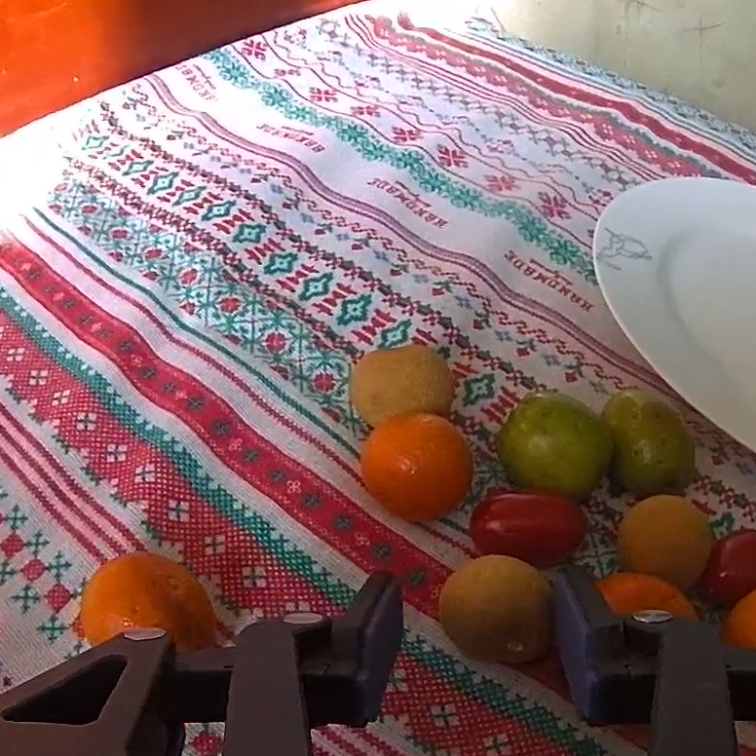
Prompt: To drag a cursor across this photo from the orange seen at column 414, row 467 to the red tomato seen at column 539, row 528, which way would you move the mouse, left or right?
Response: right

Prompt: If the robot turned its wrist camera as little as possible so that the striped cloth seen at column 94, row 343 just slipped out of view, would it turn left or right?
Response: right

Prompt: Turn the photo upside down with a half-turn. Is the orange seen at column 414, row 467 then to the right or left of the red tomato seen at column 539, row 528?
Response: right

